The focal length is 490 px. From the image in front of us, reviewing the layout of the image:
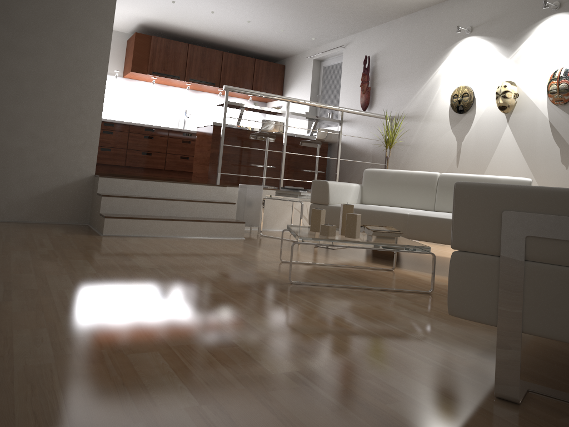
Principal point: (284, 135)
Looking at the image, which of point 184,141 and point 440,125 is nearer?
point 440,125

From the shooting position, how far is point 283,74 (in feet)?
29.2

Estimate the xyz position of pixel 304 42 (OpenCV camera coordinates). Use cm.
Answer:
(33, -150, 784)

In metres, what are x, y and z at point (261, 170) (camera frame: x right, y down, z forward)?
(-0.31, 0.49, 6.73)

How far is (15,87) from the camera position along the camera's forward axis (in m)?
4.17

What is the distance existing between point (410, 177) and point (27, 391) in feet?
12.2

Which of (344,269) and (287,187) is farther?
(287,187)

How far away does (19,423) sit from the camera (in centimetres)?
98

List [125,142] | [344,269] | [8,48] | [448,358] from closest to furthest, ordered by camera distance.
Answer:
[448,358]
[344,269]
[8,48]
[125,142]

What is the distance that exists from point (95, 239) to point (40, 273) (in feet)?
4.07

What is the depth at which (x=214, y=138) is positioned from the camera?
21.0 ft

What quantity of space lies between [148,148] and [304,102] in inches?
125

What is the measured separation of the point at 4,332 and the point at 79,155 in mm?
3102

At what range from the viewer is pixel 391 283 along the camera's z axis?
2.83 metres

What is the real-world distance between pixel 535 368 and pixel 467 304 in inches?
17.8

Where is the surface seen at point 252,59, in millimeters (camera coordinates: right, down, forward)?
(-566, -1352, 8618)

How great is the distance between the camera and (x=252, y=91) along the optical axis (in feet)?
17.3

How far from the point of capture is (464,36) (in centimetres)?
538

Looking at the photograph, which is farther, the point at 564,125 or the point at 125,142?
the point at 125,142

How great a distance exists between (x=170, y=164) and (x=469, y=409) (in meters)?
6.98

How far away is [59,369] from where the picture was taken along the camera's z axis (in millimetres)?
1254

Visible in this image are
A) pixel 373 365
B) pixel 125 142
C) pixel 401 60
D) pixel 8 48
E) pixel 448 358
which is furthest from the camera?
pixel 125 142

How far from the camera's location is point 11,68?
13.6ft
